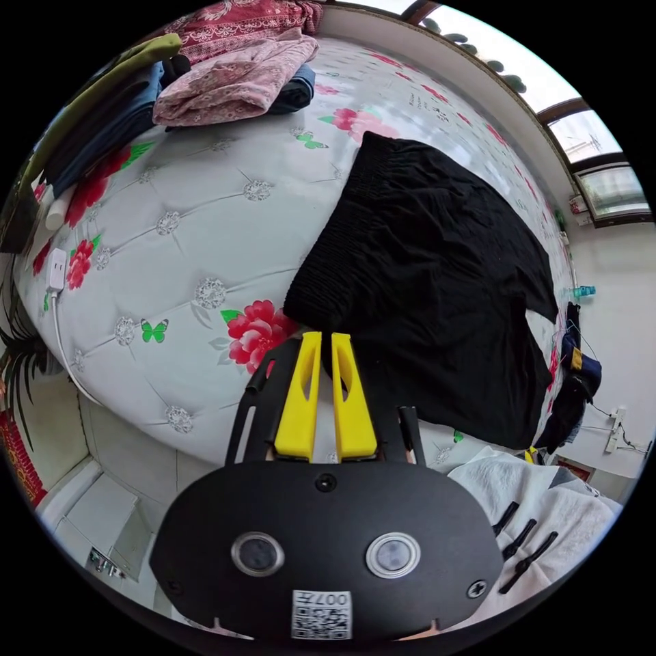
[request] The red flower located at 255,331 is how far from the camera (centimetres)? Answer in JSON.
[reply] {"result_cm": 18.5}
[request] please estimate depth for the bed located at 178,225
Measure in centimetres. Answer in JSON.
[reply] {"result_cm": 15.9}
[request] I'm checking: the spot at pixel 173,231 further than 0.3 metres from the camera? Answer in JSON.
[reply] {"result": false}
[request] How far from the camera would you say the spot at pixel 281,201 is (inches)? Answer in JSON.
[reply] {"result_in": 7.5}
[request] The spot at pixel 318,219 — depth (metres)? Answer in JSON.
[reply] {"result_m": 0.201}
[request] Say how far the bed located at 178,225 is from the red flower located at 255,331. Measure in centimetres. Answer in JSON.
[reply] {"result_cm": 16.0}
